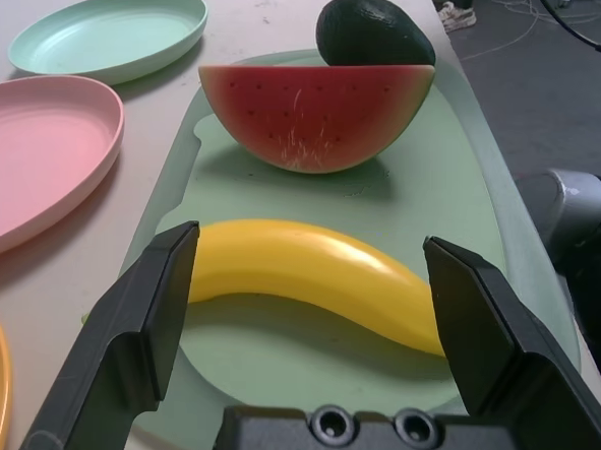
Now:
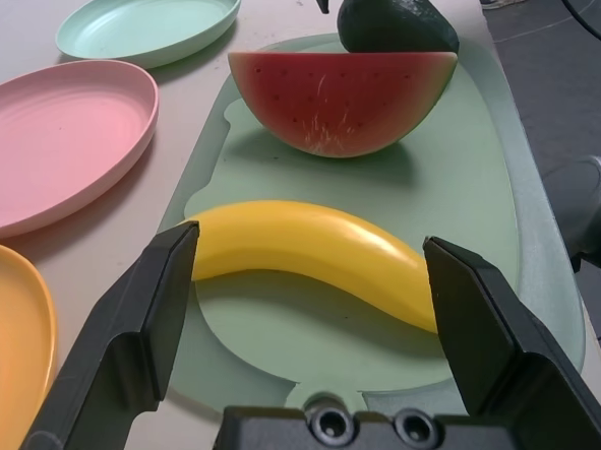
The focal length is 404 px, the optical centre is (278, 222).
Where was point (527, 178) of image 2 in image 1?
[505, 190]
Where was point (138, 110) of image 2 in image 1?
[102, 127]
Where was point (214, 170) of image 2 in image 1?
[185, 188]
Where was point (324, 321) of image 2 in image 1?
[313, 346]
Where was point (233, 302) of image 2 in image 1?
[213, 330]
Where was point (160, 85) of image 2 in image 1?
[125, 102]
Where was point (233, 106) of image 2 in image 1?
[203, 122]
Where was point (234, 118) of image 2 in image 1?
[205, 134]
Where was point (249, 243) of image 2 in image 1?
[230, 265]
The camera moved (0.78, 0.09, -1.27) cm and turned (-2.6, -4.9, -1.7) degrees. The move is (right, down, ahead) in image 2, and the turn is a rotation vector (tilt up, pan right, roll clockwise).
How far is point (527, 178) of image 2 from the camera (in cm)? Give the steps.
Same point in image 1: (505, 190)
Lens distortion: small
Corrected for the turn = (505, 190) rotated by (2.6, 4.9, 1.7) degrees = (555, 177)
Parallax in x = 555 - 527 = 28 px
Pixels from centre = 555 - 278 = 277 px
Depth = (focal length * move right - pixels from centre * move ahead) / parallax = (404 * 0.78 - 277 * (-1.27)) / 28 = (315.12 - (-351.79)) / 28 = 666.91 / 28 = 23.8 cm
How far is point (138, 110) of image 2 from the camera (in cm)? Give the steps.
Same point in image 1: (102, 127)
Lens distortion: small
Corrected for the turn = (102, 127) rotated by (2.6, 4.9, 1.7) degrees = (143, 106)
Parallax in x = 143 - 138 = 5 px, too small to triangulate
Estimated depth ~ 35.0 cm
